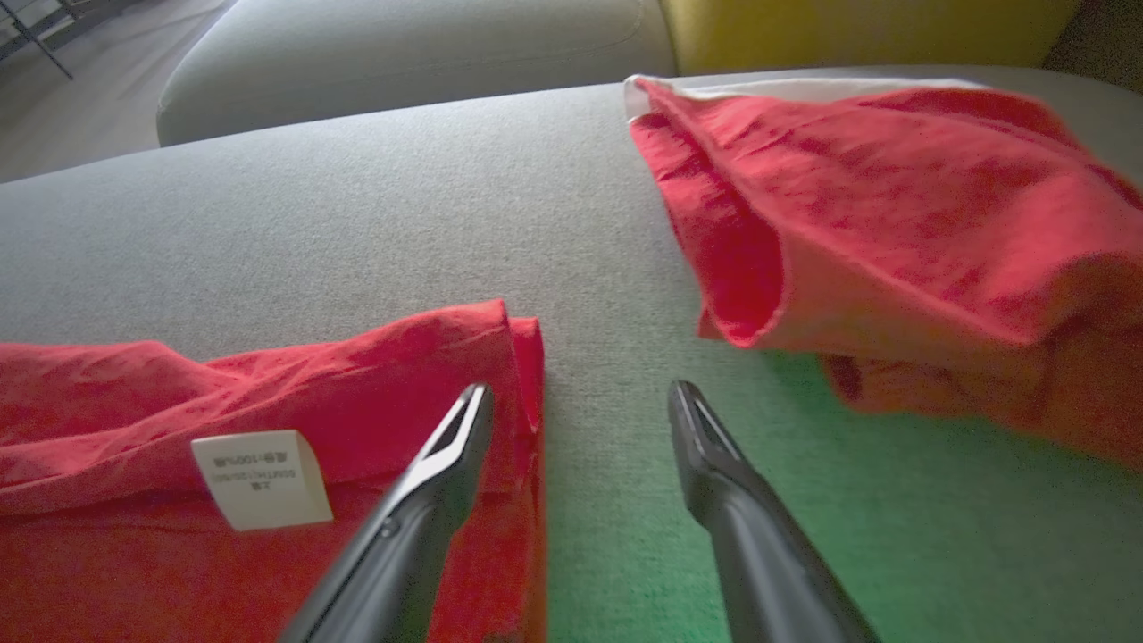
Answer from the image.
For my lab report, what is the width of the white label? -> 0.028 m
For the grey cushion located at (299, 61) and the red cloth located at (911, 230), whose distance to the camera is larger? -> The grey cushion
Report the depth value at the white label. -> 0.109 m
